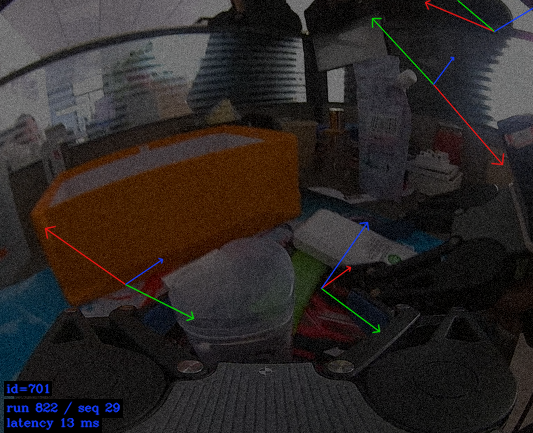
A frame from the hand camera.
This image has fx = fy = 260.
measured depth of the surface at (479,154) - 0.37 m
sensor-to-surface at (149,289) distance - 0.22 m
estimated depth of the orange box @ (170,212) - 0.23 m
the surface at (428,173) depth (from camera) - 0.35 m
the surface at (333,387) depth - 0.05 m
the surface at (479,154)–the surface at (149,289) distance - 0.59 m
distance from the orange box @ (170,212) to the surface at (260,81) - 0.52 m
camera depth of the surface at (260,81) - 0.61 m
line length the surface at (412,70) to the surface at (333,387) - 0.62 m
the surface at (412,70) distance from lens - 0.44 m
